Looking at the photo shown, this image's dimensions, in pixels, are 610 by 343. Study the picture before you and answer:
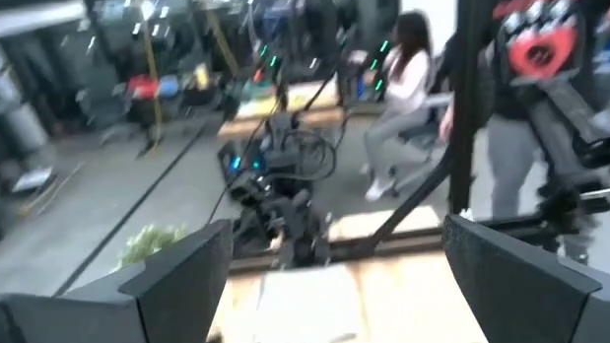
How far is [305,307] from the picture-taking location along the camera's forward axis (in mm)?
652

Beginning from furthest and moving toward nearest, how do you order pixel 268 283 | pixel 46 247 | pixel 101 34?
pixel 101 34
pixel 46 247
pixel 268 283

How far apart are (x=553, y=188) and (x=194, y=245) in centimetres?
85.9

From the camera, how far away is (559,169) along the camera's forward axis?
0.682m

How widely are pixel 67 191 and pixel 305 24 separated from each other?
3.365 metres

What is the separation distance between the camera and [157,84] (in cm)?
434.1

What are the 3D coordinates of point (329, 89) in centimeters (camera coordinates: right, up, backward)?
(18.6, 62.2, -242.2)

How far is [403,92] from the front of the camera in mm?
2216

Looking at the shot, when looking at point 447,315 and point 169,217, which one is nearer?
point 447,315

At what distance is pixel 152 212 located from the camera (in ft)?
9.725

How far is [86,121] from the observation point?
476.6cm

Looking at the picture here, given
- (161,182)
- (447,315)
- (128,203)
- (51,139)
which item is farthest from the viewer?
(51,139)

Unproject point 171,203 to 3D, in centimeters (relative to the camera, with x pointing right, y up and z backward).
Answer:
(-128.3, -30.9, -307.0)

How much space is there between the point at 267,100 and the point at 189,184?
1.554m

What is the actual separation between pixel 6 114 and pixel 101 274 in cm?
262.9

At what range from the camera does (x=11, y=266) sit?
2.490 metres

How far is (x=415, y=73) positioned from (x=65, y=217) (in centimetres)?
343.5

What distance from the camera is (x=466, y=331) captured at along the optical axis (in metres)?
0.567

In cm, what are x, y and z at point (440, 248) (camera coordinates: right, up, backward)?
(32.7, -18.8, -76.6)

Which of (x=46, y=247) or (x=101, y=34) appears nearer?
(x=46, y=247)

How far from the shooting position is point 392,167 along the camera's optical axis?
270.0cm

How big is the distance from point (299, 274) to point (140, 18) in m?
4.531

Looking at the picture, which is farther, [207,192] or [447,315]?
[207,192]
